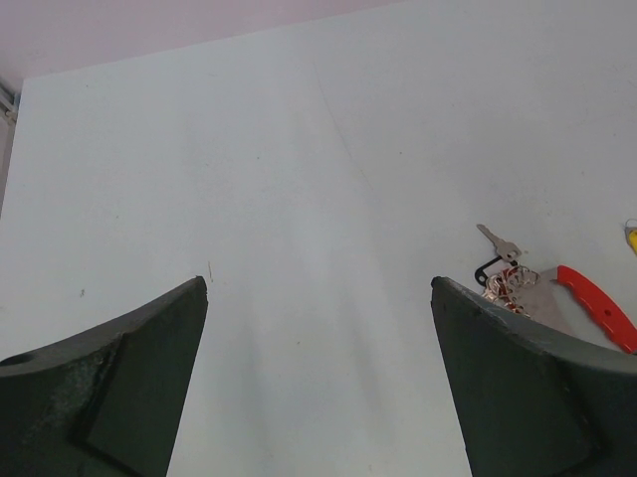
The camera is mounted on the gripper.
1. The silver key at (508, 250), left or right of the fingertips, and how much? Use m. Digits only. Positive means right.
+0.200
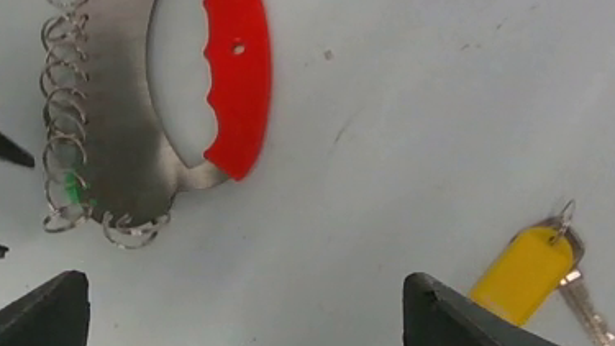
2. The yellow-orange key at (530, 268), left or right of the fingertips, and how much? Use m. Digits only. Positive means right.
+0.109
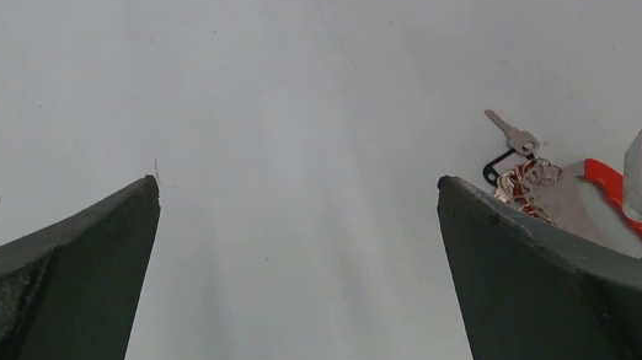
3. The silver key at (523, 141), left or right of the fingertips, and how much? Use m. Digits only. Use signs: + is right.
+0.195
